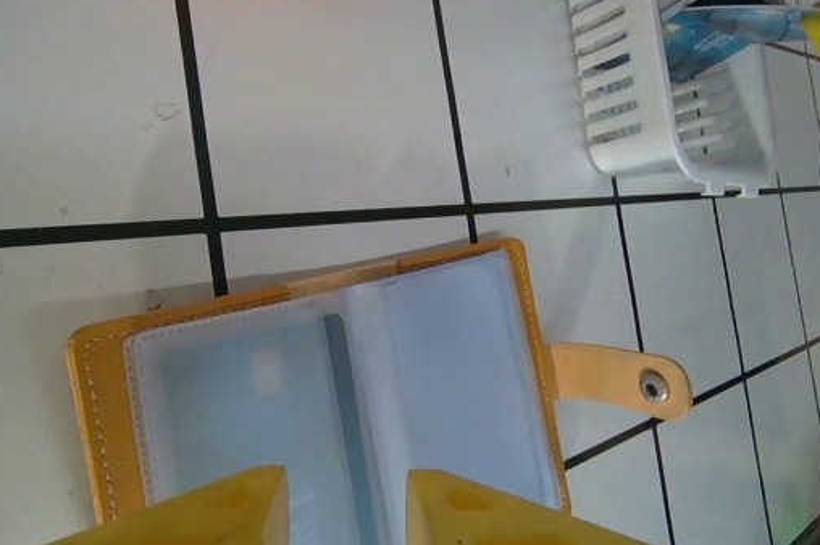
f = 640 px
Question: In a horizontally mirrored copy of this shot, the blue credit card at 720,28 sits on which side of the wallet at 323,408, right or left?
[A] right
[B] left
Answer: [B]

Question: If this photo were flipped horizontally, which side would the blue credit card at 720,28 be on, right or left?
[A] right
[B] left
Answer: [B]

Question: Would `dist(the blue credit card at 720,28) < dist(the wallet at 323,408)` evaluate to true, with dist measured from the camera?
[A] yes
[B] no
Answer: [B]

